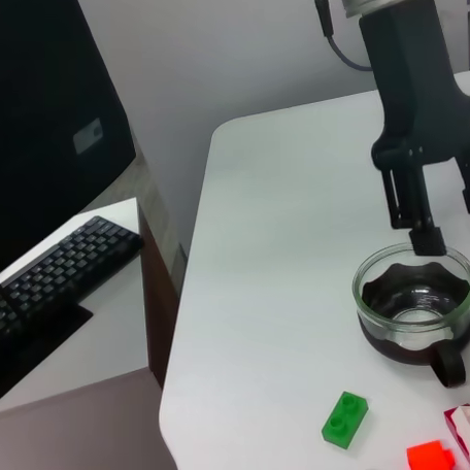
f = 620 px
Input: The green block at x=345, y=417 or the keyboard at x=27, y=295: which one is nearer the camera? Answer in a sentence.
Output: Of the two, the green block at x=345, y=417 and the keyboard at x=27, y=295, the one nearest the camera is the green block.
